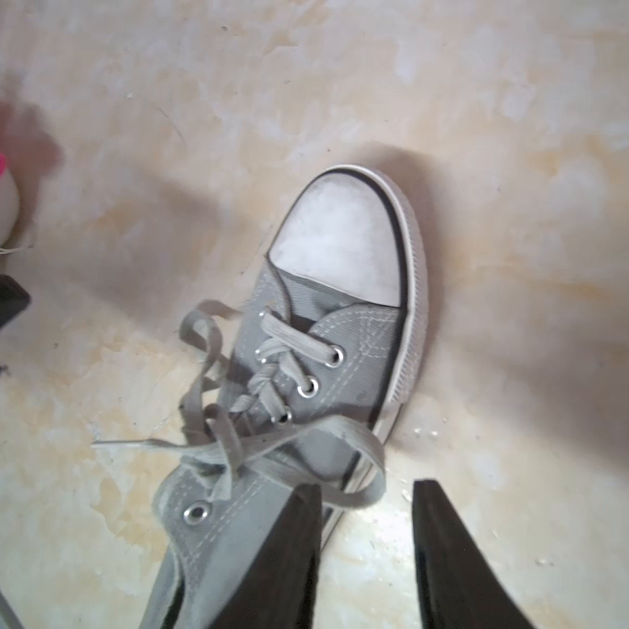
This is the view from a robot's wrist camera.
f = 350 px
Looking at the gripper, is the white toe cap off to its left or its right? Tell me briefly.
Hmm, left.
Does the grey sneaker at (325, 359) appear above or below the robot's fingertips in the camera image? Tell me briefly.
In the camera image, the grey sneaker at (325, 359) is above the robot's fingertips.
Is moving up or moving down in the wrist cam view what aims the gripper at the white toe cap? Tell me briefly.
Needs to go up.
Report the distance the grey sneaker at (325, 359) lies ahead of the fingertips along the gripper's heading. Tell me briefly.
Approximately 6.5 cm.
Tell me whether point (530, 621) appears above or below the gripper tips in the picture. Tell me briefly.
In the picture, point (530, 621) is below the gripper tips.
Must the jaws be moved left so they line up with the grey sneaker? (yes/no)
yes
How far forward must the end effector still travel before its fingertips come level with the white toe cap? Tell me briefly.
Roughly 8.9 cm ahead of the tips.
